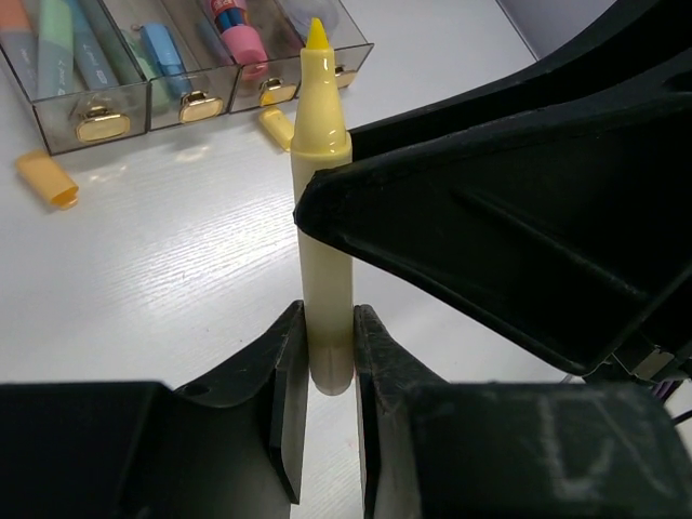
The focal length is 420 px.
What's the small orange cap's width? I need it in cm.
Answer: 2.5
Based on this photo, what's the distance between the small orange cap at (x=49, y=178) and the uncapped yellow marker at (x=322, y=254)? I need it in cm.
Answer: 30.0
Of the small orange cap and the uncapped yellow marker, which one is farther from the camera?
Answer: small orange cap
